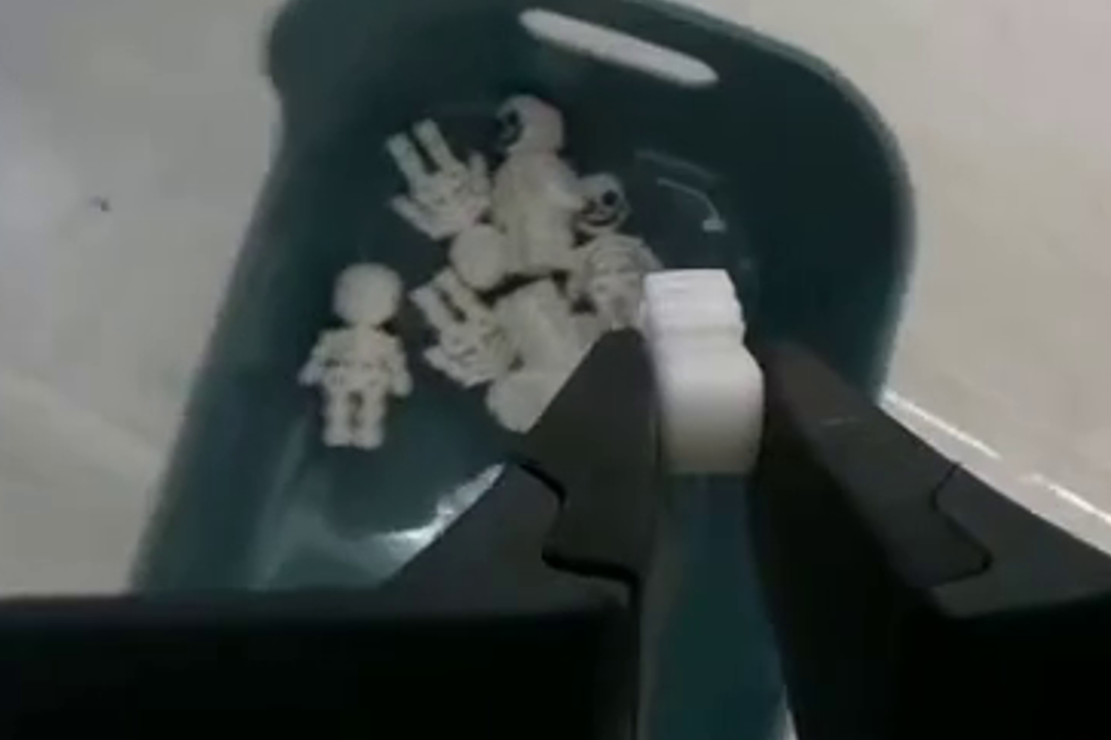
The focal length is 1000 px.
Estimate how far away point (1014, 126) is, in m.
0.223
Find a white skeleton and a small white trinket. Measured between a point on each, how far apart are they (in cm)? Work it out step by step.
White skeleton: at (472, 353), depth ≈ 19.3 cm
Small white trinket: at (356, 365), depth ≈ 18.7 cm
Gap across the image ≈ 2.1 cm
Depth gap = 19.3 - 18.7 = 0.6 cm
Straight-line distance = √(gap across the image² + depth gap²) = √(2.1² + 0.6²) = 2.2 cm
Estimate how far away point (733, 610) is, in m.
0.172
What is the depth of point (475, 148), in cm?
19.6
